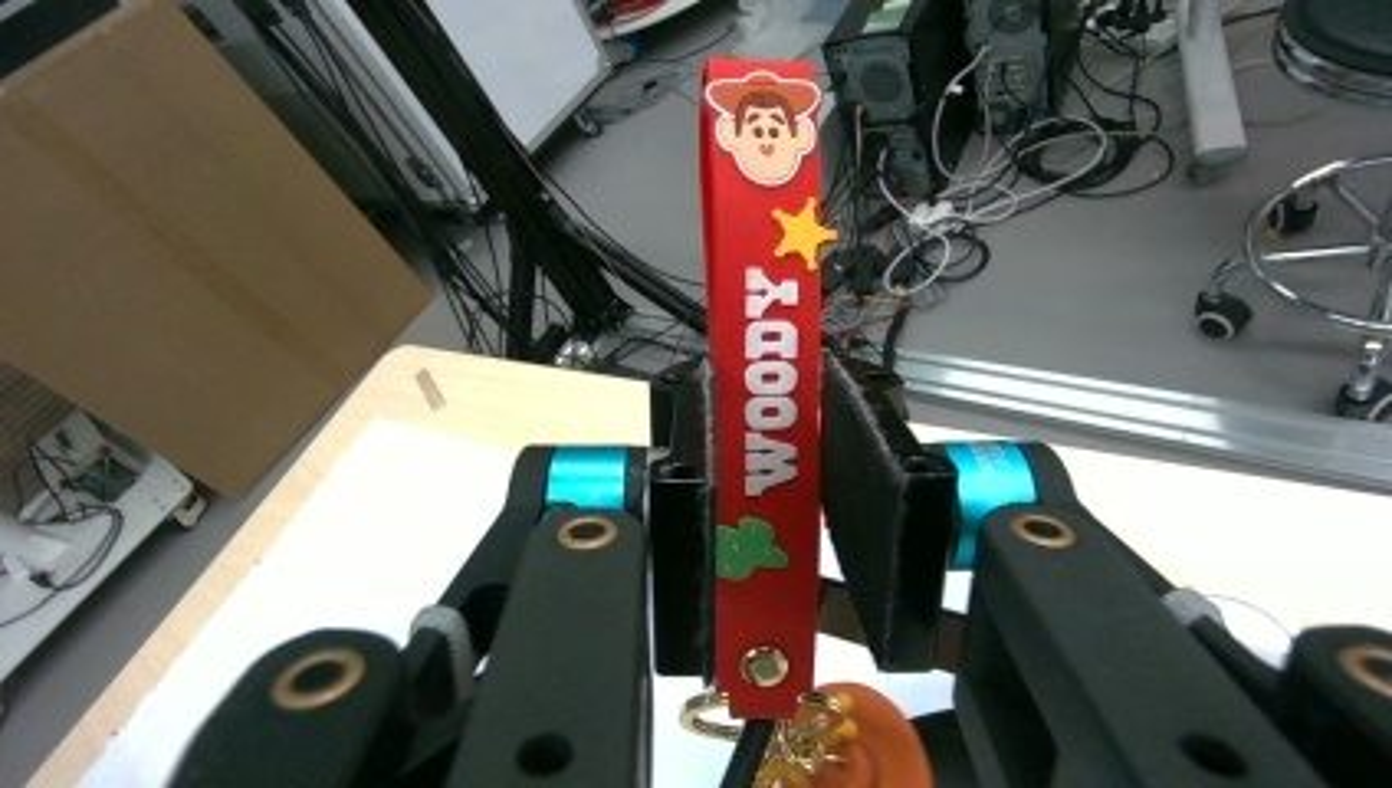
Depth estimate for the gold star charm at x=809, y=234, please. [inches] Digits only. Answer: 3.6
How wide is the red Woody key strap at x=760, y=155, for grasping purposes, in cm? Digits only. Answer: 1.4
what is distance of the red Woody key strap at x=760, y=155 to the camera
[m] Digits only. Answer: 0.090
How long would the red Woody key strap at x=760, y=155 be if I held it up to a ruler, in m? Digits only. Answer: 0.093
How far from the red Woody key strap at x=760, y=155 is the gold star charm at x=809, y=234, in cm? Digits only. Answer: 1.2
